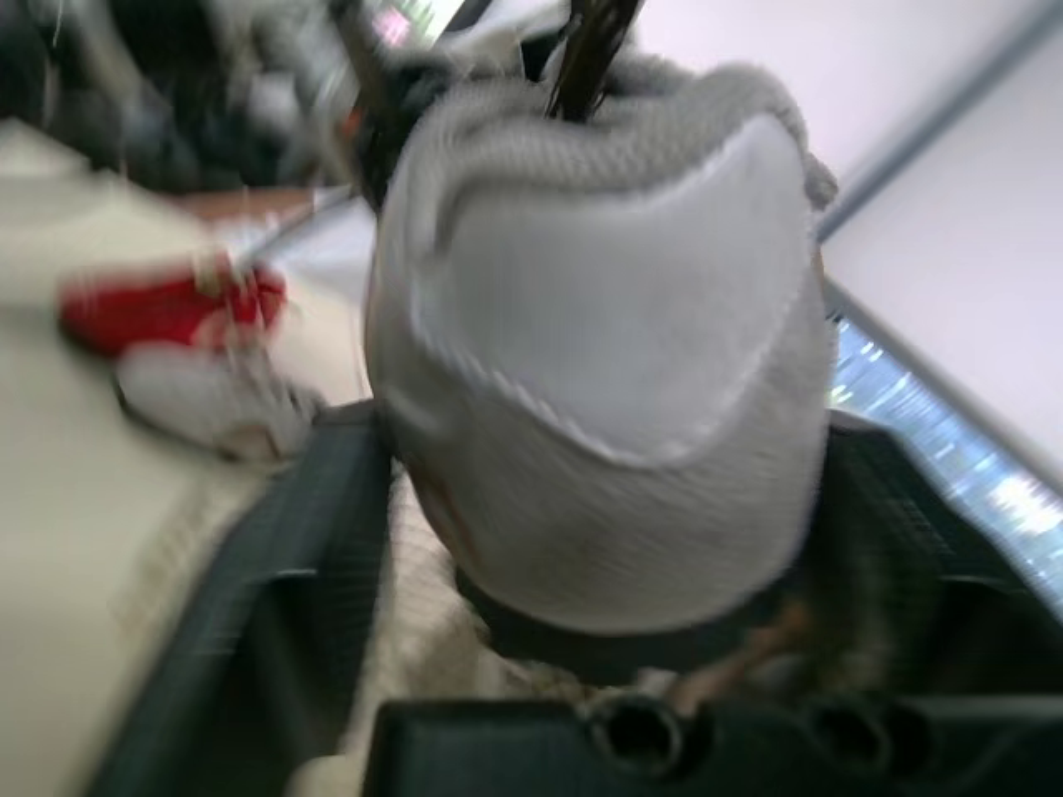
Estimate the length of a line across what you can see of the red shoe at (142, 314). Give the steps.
True size ≈ 16.1 cm
Opposite edges: (62, 328), (284, 291)
Size in the image = √((284 − 62)² + (328 − 291)²) = 225 px
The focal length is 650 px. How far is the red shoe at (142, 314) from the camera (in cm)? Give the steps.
Depth = focal length × true size ÷ size in the image = 650 × 16.1 ÷ 225 = 46.5 cm
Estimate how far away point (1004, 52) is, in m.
0.85
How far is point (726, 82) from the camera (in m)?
0.07
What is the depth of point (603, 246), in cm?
6.4
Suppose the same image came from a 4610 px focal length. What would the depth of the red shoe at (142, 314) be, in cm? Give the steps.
Depth = focal length × true size ÷ size in the image = 4610 × 16.1 ÷ 225 = 329.9 cm
